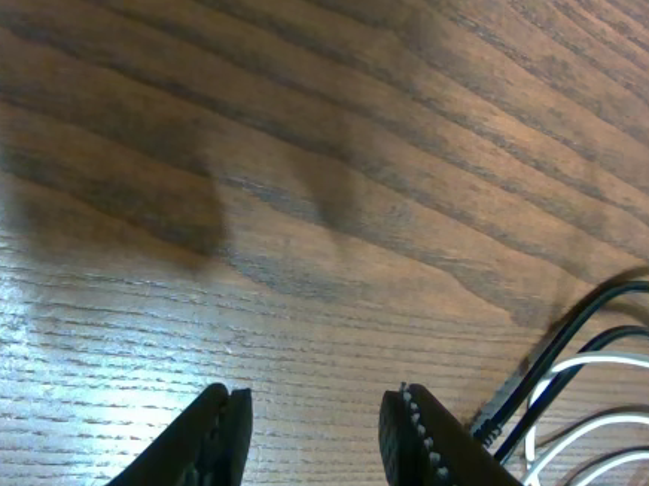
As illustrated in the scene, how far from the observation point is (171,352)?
12.0 cm

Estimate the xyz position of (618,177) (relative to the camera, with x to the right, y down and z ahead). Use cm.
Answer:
(9.7, -2.2, 16.0)

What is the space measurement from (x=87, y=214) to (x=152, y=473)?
0.063 m

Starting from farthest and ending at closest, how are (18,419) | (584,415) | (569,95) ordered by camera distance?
(584,415) → (569,95) → (18,419)

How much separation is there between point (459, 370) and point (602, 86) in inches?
3.88

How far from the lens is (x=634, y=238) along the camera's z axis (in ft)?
0.562

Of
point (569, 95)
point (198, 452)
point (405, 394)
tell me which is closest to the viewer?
point (198, 452)

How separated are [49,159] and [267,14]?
0.056 meters

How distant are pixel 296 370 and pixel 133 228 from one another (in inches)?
2.34

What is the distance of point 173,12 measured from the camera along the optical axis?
9.9 cm

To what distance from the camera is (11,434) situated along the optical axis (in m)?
0.112

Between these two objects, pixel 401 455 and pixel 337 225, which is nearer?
pixel 401 455

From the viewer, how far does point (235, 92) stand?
0.108 m

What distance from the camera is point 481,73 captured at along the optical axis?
0.130 meters

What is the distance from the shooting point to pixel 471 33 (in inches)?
4.94

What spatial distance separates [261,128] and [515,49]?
74 millimetres

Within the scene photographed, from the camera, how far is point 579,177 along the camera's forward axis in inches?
6.04

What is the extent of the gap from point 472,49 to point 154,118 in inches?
3.25

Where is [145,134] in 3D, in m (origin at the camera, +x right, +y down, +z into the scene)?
(-0.039, -0.024, 0.104)

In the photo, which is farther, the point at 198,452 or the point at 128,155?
the point at 128,155

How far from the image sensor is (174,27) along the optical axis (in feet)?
0.329

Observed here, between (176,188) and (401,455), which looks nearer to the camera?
(401,455)

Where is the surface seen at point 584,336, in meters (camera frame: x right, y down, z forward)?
(0.094, 0.034, 0.176)
